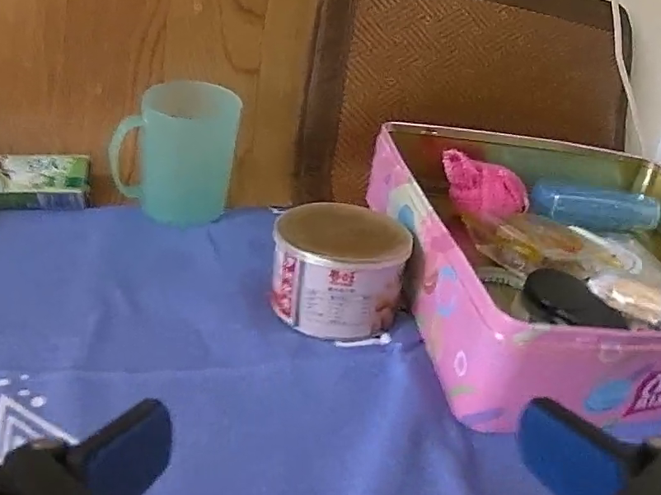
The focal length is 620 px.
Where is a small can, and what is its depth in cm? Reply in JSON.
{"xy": [339, 283], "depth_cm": 33.9}
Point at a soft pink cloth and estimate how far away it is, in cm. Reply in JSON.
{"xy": [484, 184], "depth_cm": 48.9}
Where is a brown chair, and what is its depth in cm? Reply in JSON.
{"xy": [463, 61], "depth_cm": 53.8}
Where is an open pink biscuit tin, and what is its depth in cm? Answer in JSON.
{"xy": [628, 374], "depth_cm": 29.1}
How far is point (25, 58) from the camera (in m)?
0.458
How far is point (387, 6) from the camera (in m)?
0.499
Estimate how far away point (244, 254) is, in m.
0.433
